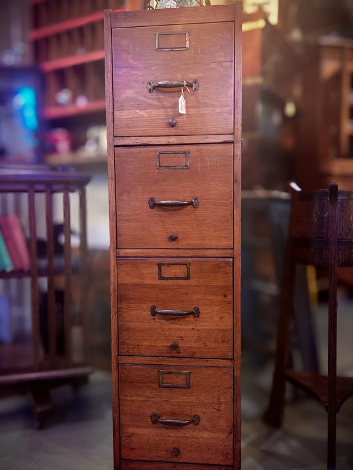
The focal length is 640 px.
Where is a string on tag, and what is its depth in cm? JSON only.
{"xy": [182, 102], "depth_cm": 181.3}
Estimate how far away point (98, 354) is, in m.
2.904
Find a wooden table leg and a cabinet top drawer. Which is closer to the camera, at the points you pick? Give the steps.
Wooden table leg: at (282, 347), depth ≈ 221.1 cm
Cabinet top drawer: at (171, 70), depth ≈ 182.5 cm
Compare the depths: 182.5 < 221.1
Answer: cabinet top drawer
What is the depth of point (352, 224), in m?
1.922
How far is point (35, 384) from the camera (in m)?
2.374
